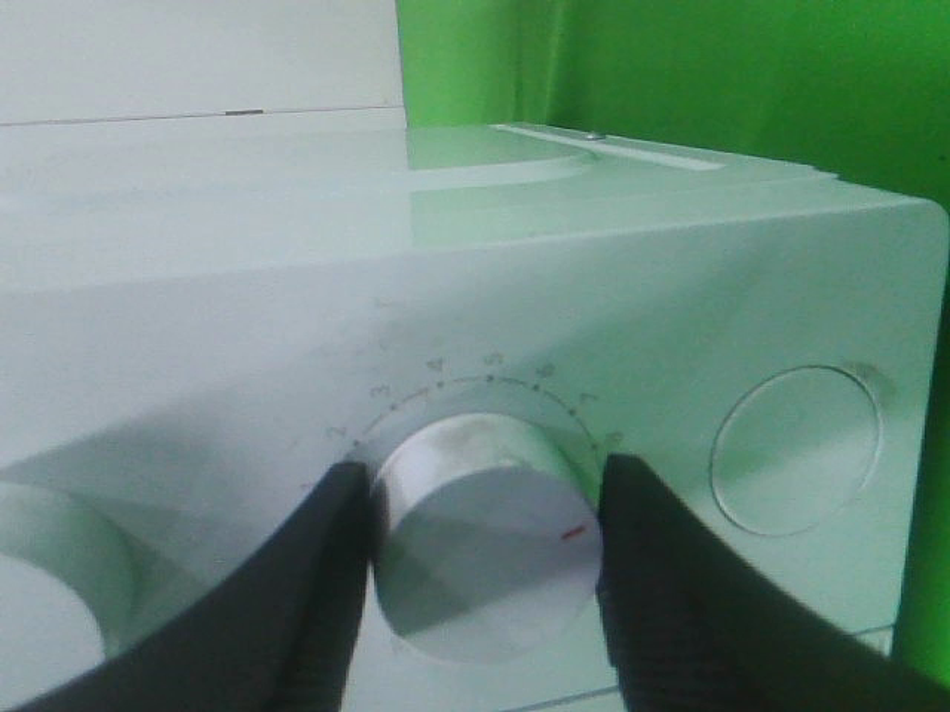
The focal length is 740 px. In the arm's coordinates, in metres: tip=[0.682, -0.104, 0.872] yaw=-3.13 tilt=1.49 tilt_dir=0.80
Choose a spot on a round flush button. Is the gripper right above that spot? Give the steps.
Round flush button: pixel (796, 451)
Where the gripper would land: (477, 520)
Error right in the image ~ -0.007 m (measured in the arm's xy plane; from this camera angle, the point appears right of the landing spot)
Error up in the image ~ -0.008 m (measured in the arm's xy plane; from this camera angle, the point appears above the landing spot)
Image right, in the arm's axes = (cos(yaw), sin(yaw)) = (cos(-3.13), sin(-3.13)) = (-1.000, -0.012)
Image up, in the arm's axes = (-sin(yaw), cos(yaw)) = (0.012, -1.000)
Move = error right * image right + error up * image up = -0.007 * (-1.000, -0.012) + (-0.008) * (0.012, -1.000) = (0.007, 0.008) m
Goal = tip + move = (0.682, -0.104) + (0.007, 0.008) = (0.689, -0.096) m
Length of the move = sqrt(0.007**2 + 0.008**2) = 0.011 m
Lined up (within 0.02 m)? 0.011 < 0.02, so yes
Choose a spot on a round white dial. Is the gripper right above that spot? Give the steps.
Round white dial: pixel (477, 549)
Where the gripper would land: (477, 520)
Error right in the image ~ 0.005 m
Error up in the image ~ 0.009 m (measured in the arm's xy plane; from this camera angle, the point appears below the landing spot)
Image right, in the arm's axes = (cos(yaw), sin(yaw)) = (cos(-3.13), sin(-3.13)) = (-1.000, -0.012)
Image up, in the arm's axes = (-sin(yaw), cos(yaw)) = (0.012, -1.000)
Move = error right * image right + error up * image up = 0.005 * (-1.000, -0.012) + 0.009 * (0.012, -1.000) = (-0.005, -0.009) m
Goal = tip + move = (0.682, -0.104) + (-0.005, -0.009) = (0.677, -0.113) m
Length of the move = sqrt((-0.005)**2 + (-0.009)**2) = 0.010 m
Lined up (within 0.02 m)? 0.010 < 0.02, so yes
